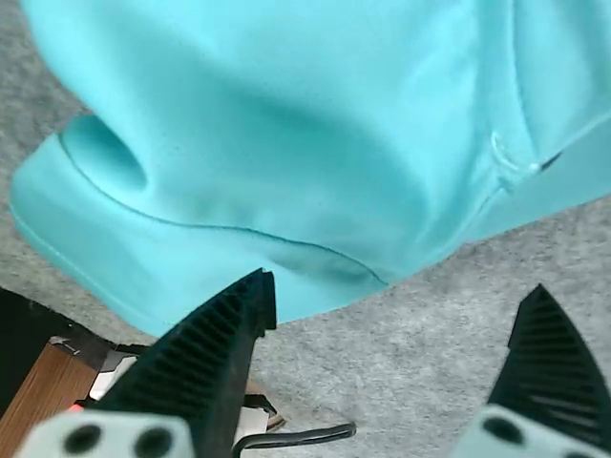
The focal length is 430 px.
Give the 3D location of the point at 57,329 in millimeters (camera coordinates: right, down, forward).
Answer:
(-120, 53, 216)

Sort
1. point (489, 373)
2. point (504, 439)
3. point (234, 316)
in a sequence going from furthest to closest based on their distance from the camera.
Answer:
point (489, 373) > point (234, 316) > point (504, 439)

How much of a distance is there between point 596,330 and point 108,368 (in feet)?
0.790

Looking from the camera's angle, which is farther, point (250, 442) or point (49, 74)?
point (250, 442)

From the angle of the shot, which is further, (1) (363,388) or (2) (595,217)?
(1) (363,388)

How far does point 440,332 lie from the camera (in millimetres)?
183

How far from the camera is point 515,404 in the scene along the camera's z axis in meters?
0.081

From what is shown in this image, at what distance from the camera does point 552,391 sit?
82mm

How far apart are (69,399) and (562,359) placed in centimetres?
23.9

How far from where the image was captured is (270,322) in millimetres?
127

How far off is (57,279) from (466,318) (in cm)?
17.1

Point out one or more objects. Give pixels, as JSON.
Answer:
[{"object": "hem", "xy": [144, 267]}]

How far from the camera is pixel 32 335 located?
0.686 feet

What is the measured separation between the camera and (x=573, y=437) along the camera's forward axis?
2.83 inches

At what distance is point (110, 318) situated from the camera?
208mm

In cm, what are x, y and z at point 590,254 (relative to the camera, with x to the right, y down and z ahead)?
(9.2, 1.0, 13.8)

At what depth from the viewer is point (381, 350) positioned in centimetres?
20.1

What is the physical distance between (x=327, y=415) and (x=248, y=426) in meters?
0.053
